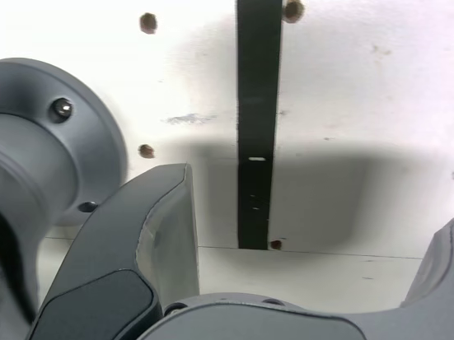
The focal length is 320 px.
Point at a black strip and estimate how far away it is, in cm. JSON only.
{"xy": [258, 122], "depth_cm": 16.6}
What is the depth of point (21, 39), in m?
0.159
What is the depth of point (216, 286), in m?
0.243
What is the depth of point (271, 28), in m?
0.141
